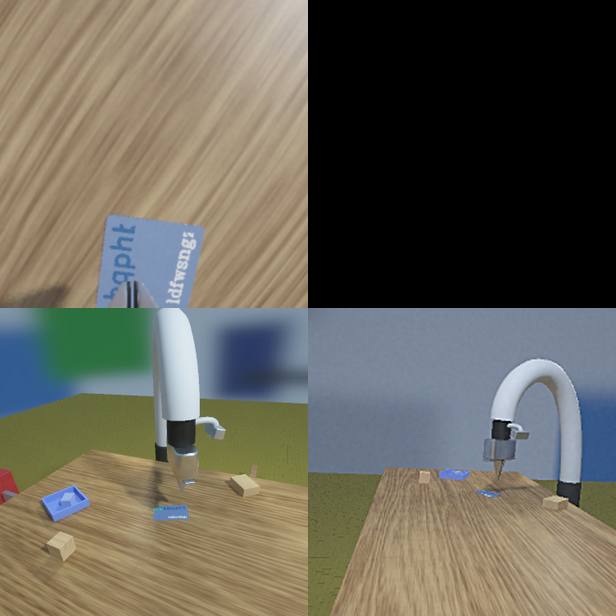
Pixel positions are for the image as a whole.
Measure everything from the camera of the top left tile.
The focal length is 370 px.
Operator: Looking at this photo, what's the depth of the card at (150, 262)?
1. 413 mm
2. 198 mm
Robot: 2
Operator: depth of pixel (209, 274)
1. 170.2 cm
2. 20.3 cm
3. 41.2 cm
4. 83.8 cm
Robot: 2
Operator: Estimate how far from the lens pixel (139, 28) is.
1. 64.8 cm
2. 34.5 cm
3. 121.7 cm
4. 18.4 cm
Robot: 4
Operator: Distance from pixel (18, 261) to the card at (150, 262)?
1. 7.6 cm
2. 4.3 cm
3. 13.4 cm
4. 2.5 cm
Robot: 1
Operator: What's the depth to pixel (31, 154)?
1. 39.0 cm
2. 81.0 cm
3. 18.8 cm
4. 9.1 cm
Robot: 3
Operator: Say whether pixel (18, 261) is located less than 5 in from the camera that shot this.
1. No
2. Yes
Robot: 1
